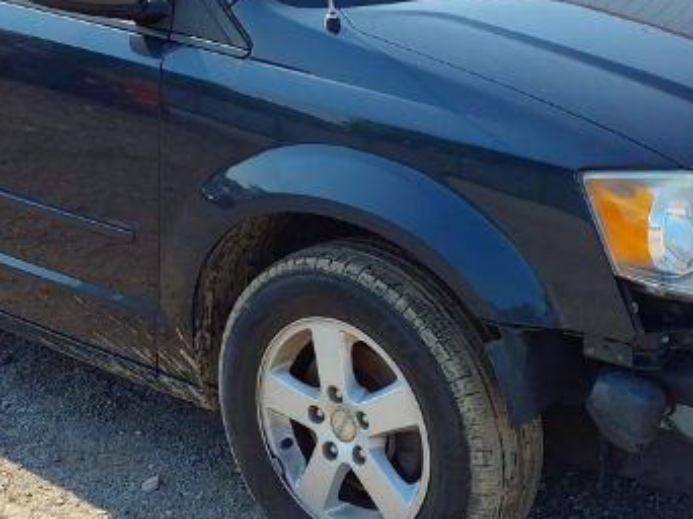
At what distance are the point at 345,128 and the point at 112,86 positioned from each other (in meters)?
0.68

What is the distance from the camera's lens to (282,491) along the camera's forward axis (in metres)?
3.14

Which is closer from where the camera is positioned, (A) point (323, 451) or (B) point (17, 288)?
(A) point (323, 451)

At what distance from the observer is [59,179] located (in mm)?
3365

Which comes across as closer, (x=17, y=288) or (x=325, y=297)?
(x=325, y=297)

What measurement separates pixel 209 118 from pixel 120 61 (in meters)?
0.31

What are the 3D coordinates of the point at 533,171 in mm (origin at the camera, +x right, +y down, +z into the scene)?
(354, -168, 2576)

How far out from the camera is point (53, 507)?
3.46 metres

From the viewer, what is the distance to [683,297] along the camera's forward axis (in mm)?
2532

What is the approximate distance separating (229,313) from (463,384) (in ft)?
2.29

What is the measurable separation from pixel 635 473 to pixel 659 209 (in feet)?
1.90

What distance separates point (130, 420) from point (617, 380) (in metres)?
1.76

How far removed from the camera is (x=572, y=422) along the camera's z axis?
9.25 feet

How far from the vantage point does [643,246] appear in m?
2.52

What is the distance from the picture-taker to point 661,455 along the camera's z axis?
2747 millimetres

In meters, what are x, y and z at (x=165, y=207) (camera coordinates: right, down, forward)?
(-0.42, -0.12, 3.15)

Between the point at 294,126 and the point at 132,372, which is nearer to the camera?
the point at 294,126

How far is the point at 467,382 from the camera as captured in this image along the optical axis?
272cm

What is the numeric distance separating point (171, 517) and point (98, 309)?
547 millimetres

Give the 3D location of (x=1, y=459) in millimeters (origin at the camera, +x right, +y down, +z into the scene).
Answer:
(-936, 538, 3697)

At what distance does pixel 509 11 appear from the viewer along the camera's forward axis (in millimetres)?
3028
